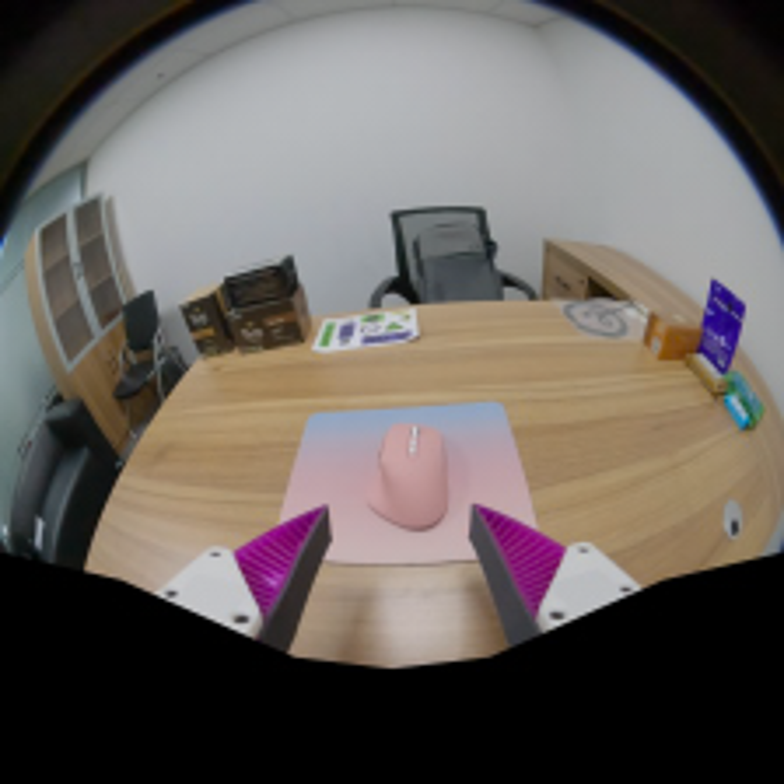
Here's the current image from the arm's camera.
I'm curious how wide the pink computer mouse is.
0.067 m
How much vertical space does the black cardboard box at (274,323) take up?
0.086 m
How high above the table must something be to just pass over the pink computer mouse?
0.045 m
